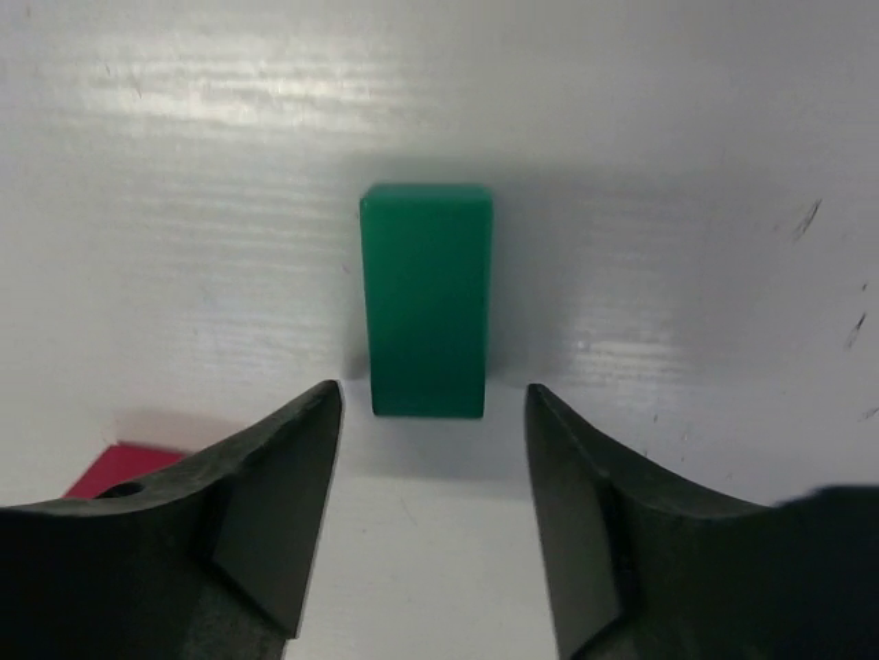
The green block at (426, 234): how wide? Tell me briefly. roughly 3.0 cm
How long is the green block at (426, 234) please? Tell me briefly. Roughly 6.0 cm at its longest.
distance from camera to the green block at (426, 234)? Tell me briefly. Roughly 12.3 cm from the viewpoint.
